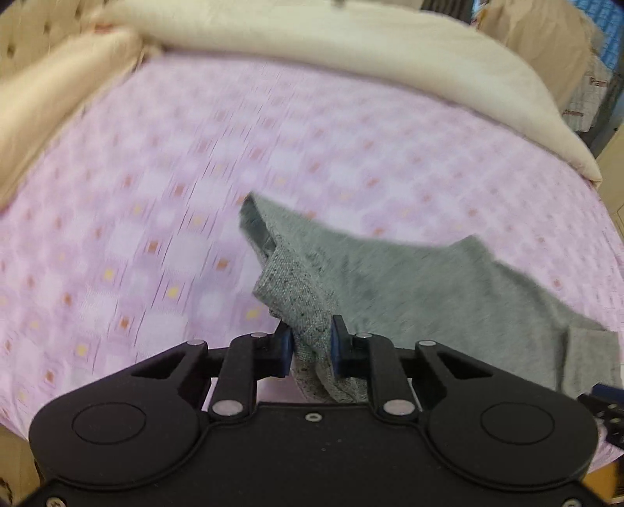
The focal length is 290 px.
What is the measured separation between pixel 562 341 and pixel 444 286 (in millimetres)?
220

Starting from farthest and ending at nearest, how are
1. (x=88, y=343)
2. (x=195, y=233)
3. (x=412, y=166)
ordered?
1. (x=412, y=166)
2. (x=195, y=233)
3. (x=88, y=343)

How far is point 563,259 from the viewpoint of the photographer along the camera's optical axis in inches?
15.96

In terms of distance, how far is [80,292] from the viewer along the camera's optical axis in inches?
9.76

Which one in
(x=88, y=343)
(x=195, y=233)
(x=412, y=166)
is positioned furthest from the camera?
(x=412, y=166)

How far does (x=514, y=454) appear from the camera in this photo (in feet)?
0.137

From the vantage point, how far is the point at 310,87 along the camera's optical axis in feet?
1.798

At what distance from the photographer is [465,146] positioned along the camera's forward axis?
0.531 m

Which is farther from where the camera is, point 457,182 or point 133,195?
point 457,182

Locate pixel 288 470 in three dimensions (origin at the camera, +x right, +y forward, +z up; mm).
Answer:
(-5, 47, -38)

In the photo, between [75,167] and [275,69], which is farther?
[275,69]

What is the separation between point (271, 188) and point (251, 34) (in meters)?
0.551

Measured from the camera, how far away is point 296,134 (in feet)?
1.451

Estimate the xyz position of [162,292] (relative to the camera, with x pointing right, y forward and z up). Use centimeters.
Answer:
(-15.0, 27.0, -2.4)

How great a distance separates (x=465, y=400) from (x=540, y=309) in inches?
14.54

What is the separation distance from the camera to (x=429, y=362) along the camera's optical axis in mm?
88

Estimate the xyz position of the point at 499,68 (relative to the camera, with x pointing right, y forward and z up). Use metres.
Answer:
(0.727, 0.785, 0.780)

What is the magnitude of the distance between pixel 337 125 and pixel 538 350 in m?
0.471

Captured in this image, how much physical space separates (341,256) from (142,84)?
60.0 cm

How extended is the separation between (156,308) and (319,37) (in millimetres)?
733

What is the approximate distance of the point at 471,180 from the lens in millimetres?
466

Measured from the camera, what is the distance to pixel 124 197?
1.056 ft

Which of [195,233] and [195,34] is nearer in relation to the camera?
[195,233]
